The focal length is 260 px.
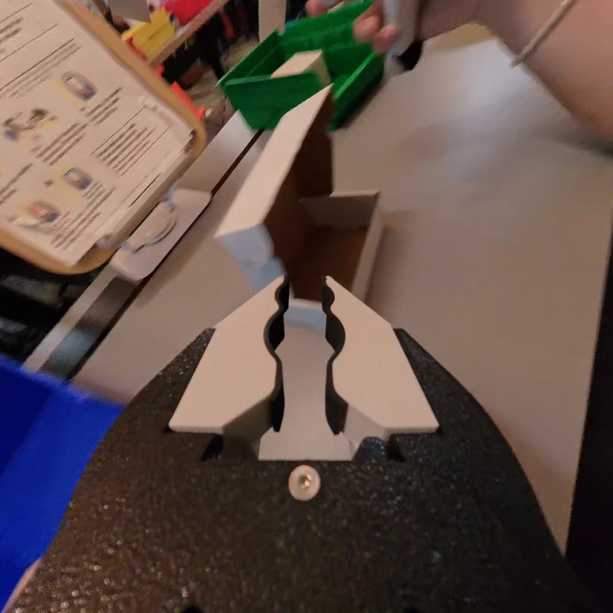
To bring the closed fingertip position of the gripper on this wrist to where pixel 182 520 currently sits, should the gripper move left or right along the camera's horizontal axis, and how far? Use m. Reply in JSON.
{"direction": "left", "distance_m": 0.022}

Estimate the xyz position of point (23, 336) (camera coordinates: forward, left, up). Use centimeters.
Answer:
(150.3, 165.4, -17.4)

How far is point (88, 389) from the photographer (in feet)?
1.287

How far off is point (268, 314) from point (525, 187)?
0.340 meters

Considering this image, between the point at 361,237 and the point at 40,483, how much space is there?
530 mm

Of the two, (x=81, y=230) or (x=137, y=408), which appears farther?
(x=81, y=230)

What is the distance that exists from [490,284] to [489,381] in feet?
0.311

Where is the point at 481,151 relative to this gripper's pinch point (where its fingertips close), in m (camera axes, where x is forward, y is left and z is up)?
(0.178, -0.225, 0.184)

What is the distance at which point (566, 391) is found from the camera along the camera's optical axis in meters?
0.192

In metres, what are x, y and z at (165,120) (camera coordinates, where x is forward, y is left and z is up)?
(0.418, 0.229, 0.302)

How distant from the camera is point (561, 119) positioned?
1.011 feet

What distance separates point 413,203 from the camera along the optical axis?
0.331 metres

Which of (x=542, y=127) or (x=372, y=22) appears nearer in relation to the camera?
(x=372, y=22)

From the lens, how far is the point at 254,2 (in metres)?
2.685

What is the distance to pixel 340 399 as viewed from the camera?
7.1cm

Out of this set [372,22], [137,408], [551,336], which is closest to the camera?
[137,408]

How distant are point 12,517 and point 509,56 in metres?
0.955

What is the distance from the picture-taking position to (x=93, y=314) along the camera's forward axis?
48.6 centimetres

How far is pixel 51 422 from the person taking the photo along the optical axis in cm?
38.3

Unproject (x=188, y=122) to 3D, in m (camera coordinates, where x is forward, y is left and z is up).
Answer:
(0.440, 0.202, 0.315)

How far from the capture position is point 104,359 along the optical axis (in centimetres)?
41.3

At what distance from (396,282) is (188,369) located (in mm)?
253

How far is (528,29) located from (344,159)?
0.242 metres

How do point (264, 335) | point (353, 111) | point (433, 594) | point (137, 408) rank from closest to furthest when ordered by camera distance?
point (433, 594), point (137, 408), point (264, 335), point (353, 111)

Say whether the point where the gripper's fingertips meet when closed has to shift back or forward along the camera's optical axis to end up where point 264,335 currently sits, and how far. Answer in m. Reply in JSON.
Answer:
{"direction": "back", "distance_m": 0.060}

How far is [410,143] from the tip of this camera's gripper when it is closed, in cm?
36.5

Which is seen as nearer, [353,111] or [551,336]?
[551,336]
